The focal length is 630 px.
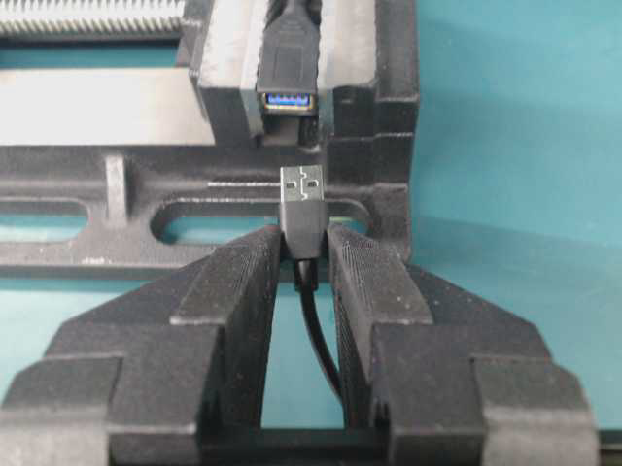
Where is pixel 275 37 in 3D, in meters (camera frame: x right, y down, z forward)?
(-0.010, -0.065, 0.200)

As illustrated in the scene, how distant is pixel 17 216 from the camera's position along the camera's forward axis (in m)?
0.223

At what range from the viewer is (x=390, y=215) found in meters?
0.217

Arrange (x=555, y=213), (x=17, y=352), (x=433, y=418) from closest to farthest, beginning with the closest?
(x=433, y=418) < (x=17, y=352) < (x=555, y=213)

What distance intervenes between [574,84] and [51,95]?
21.4 cm

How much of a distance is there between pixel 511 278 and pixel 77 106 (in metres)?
0.161

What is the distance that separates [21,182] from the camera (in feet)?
0.714

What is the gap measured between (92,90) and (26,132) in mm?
27

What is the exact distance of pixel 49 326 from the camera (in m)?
0.195

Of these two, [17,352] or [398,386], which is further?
[17,352]

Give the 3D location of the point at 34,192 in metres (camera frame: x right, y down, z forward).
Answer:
(-0.094, -0.017, 0.218)

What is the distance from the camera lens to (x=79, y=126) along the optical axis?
0.691 feet

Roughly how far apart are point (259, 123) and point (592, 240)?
130 mm

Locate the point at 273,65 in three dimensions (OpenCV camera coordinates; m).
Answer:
(-0.010, -0.054, 0.194)

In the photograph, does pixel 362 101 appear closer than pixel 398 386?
No

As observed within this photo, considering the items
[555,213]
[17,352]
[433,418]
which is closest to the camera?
[433,418]

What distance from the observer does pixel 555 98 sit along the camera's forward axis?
27.1 centimetres

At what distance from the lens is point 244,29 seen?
202mm

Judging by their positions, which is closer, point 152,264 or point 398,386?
point 398,386

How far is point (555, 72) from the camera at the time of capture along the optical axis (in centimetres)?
27.9

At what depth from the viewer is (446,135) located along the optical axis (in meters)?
0.257

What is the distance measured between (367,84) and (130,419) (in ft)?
0.468
